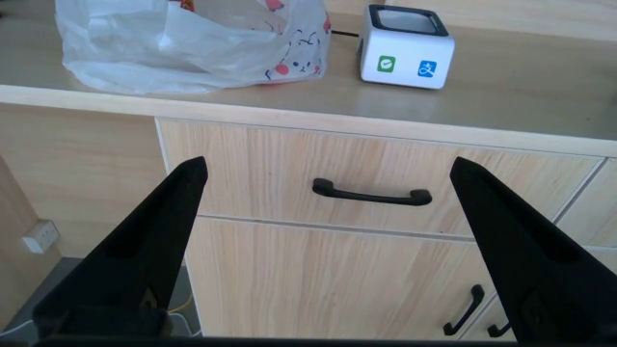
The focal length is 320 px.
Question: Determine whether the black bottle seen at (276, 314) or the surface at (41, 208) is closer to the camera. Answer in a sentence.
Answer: I can't see the black bottle here.

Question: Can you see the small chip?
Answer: no

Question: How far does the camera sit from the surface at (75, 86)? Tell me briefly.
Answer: Maybe 30.0 centimeters.

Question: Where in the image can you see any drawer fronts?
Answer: (270, 165)

